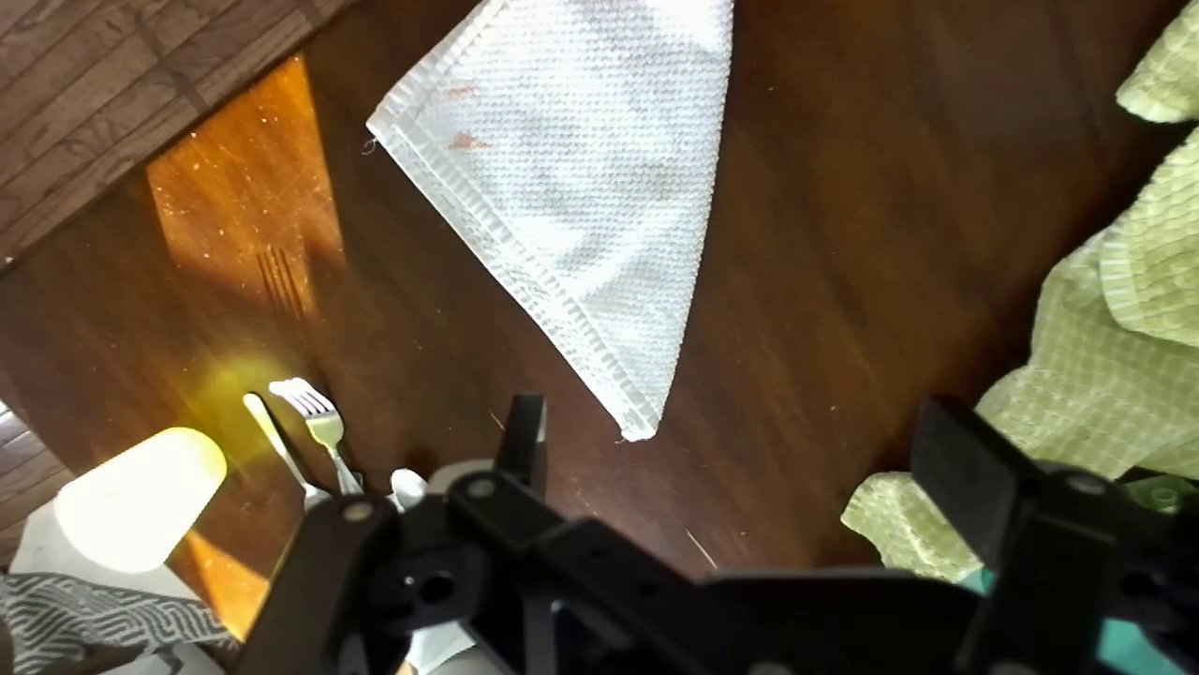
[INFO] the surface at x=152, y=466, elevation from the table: 5.0 centimeters.
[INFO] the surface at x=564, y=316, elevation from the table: 0.0 centimeters.
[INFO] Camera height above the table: 40.9 centimeters.
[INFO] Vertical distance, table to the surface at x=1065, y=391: 4.0 centimeters.
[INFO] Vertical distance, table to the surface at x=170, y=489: 5.6 centimeters.
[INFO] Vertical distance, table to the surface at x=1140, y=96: 2.2 centimeters.
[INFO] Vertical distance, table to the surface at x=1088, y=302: 1.7 centimeters.
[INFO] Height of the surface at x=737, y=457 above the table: 0.0 centimeters.
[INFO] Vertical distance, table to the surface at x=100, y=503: 8.3 centimeters.
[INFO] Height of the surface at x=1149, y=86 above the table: 2.5 centimeters.
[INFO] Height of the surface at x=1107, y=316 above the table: 2.0 centimeters.
